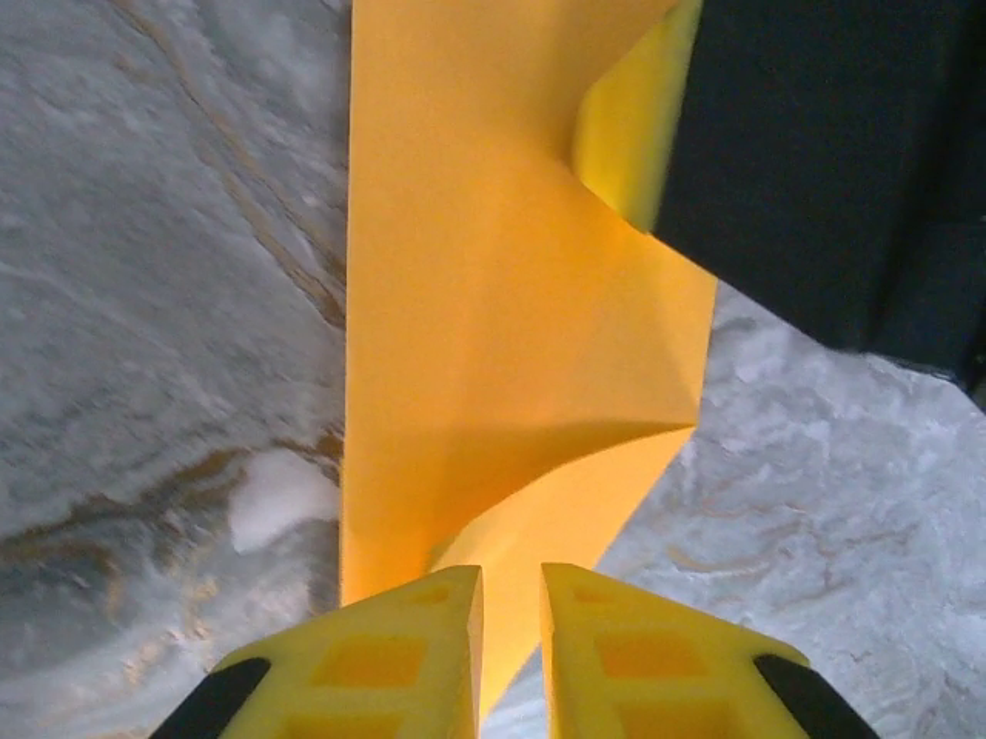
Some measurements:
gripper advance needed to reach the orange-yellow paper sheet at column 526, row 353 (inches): 2
